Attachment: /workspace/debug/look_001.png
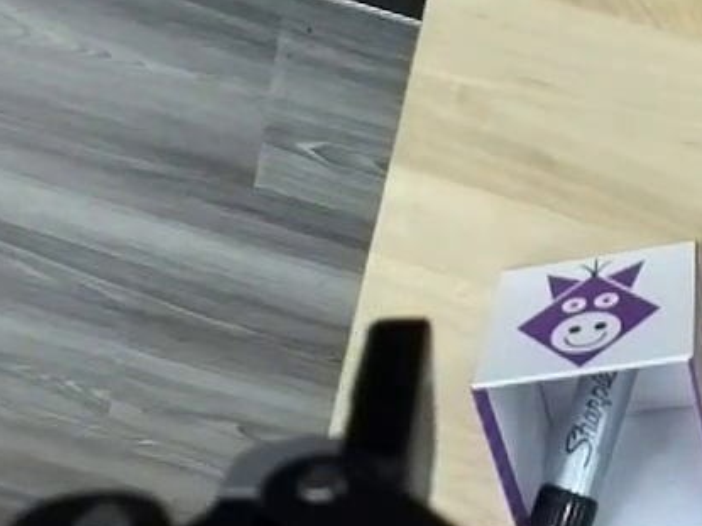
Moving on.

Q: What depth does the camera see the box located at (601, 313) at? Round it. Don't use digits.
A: Forty-five centimetres.
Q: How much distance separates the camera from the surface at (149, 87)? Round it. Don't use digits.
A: One hundred forty-nine centimetres.
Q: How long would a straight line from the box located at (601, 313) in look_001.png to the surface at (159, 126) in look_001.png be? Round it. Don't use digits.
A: One hundred twelve centimetres.
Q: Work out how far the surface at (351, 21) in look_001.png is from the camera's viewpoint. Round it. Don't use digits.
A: One hundred thirty-eight centimetres.
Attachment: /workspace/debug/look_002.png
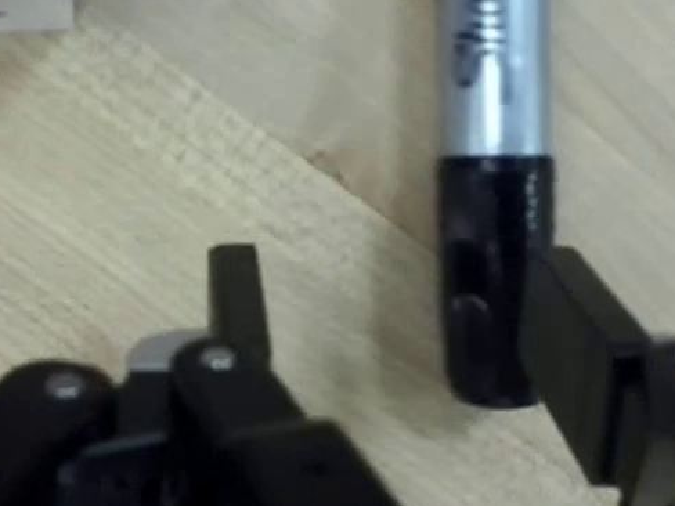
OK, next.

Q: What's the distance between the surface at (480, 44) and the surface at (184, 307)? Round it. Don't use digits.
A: Eight centimetres.
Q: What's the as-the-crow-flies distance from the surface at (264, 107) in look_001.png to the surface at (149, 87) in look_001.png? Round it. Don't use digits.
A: Fourteen centimetres.
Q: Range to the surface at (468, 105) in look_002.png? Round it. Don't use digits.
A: Twenty centimetres.
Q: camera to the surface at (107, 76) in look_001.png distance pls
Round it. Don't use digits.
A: One hundred fifty centimetres.
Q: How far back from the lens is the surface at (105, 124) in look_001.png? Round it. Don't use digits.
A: One hundred fifty-three centimetres.
